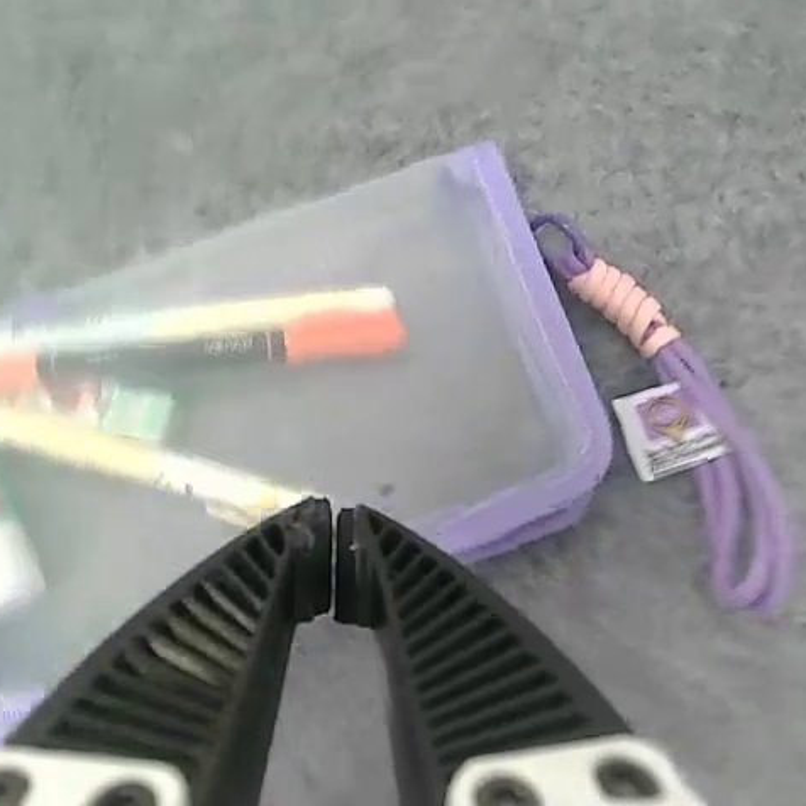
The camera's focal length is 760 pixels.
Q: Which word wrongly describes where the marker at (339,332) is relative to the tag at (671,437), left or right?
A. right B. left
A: A
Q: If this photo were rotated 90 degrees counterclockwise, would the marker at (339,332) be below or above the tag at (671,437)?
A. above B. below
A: B
